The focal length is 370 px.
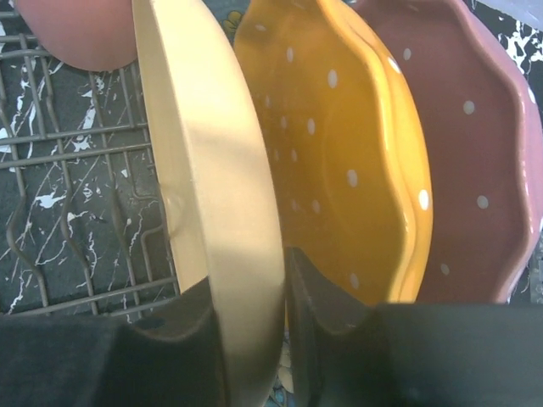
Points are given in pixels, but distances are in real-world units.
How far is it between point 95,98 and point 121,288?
0.14 m

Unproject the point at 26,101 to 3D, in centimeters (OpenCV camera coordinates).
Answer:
(-17.0, -7.1, 25.2)

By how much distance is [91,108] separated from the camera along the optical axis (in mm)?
264

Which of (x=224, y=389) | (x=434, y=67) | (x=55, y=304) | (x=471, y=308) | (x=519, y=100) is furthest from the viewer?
(x=55, y=304)

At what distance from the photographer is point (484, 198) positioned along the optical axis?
15.4 cm

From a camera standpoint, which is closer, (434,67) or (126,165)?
(434,67)

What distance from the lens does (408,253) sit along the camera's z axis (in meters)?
0.12

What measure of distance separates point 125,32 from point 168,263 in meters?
0.16

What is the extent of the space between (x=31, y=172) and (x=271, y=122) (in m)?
0.17

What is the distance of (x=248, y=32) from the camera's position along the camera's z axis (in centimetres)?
21.2

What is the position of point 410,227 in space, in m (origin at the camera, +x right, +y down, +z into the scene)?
(0.043, 0.007, 0.114)

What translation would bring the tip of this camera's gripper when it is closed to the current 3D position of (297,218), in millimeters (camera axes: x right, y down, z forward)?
(24, -10, 72)

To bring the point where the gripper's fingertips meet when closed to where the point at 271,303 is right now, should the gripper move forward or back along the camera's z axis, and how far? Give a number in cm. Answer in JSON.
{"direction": "back", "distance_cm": 4.6}

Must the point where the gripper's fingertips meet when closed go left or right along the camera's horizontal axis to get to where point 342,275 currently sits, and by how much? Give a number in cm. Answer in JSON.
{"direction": "right", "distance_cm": 4.3}

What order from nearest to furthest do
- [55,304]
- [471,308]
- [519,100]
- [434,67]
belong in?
[471,308]
[519,100]
[434,67]
[55,304]

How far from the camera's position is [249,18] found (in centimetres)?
20.2

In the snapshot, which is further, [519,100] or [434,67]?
[434,67]

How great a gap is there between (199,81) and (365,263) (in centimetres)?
9.9

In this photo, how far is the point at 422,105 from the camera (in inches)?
7.26

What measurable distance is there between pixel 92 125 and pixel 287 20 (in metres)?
0.16

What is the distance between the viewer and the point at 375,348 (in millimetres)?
44

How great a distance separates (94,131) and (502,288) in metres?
0.26

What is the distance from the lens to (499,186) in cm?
14.4

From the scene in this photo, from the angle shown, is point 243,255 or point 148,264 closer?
point 243,255

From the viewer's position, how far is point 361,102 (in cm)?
12.7

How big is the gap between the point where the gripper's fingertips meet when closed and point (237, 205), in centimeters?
5.3

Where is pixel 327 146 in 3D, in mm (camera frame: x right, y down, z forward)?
(26, -27, 172)
